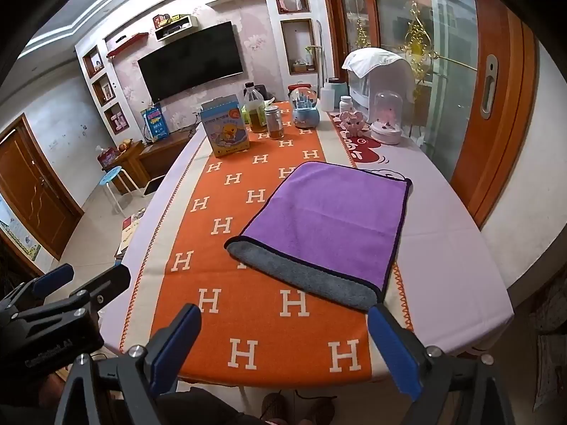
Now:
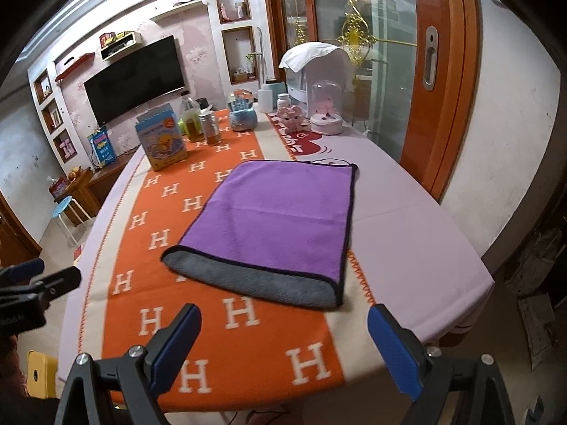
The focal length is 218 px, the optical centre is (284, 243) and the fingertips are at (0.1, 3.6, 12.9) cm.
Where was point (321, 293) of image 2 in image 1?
[366, 297]
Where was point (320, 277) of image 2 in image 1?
[367, 284]
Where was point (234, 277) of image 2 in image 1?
[293, 272]
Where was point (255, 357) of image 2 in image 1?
[301, 344]
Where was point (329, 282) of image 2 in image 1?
[374, 289]
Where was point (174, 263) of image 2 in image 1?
[237, 252]
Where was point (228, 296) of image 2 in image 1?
[285, 288]
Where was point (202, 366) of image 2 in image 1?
[252, 346]
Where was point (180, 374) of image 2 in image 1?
[229, 351]
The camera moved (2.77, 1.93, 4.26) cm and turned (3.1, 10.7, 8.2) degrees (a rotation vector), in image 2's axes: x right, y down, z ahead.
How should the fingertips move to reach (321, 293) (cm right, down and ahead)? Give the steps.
Same point in image 1: (366, 297)
Lens distortion: small
Corrected for the turn = (366, 297) rotated by (-3.1, -10.7, -8.2) degrees = (330, 297)
Shift in x = 330 - 321 = 9 px, too small to triangulate
Depth by eye ≈ 26.9 cm
Right of the camera = (x - centre x) × depth / focal length = (321 - 284) × 26.9 / 218 = 4.6 cm
Down from the camera = (y - centre y) × depth / focal length = (293 - 243) × 26.9 / 218 = 6.2 cm
From the fingertips = (right, down, depth) - fingertips = (4.6, 6.2, 26.9) - (0.1, 3.6, 12.9) = (4.5, 2.6, 14.0) cm
Between the fingers? no
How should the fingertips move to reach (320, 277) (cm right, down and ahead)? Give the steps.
Same point in image 1: (367, 284)
Lens distortion: small
Corrected for the turn = (367, 284) rotated by (-3.1, -10.7, -8.2) degrees = (329, 285)
Shift in x = 329 - 320 = 9 px, too small to triangulate
Depth by eye ≈ 28.2 cm
Right of the camera = (x - centre x) × depth / focal length = (320 - 284) × 28.2 / 218 = 4.7 cm
Down from the camera = (y - centre y) × depth / focal length = (277 - 243) × 28.2 / 218 = 4.4 cm
From the fingertips = (right, down, depth) - fingertips = (4.7, 4.4, 28.2) - (0.1, 3.6, 12.9) = (4.6, 0.8, 15.3) cm
Between the fingers? no
